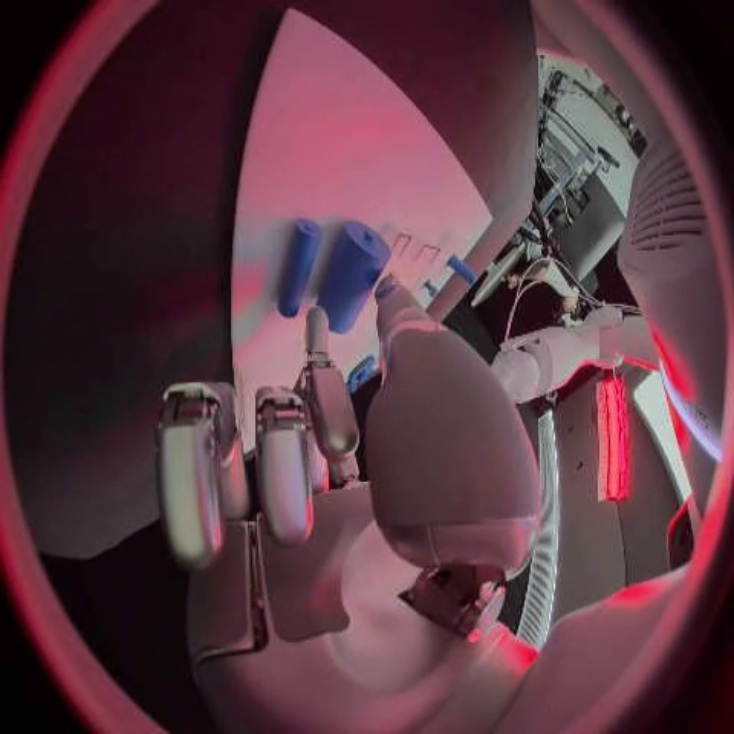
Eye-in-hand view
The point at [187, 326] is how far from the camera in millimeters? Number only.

92

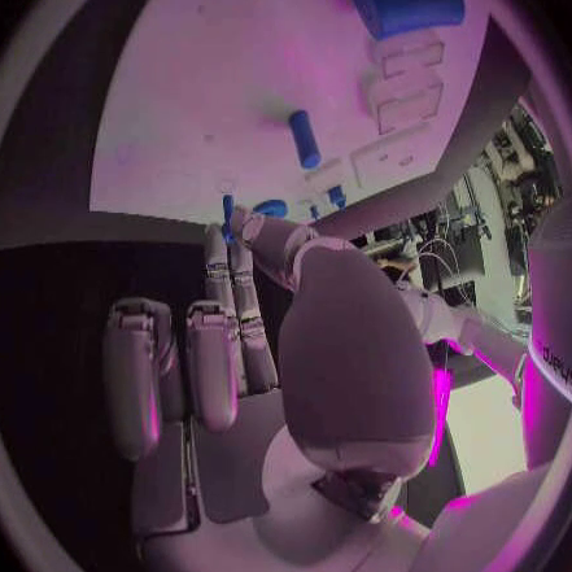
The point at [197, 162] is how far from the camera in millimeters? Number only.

140

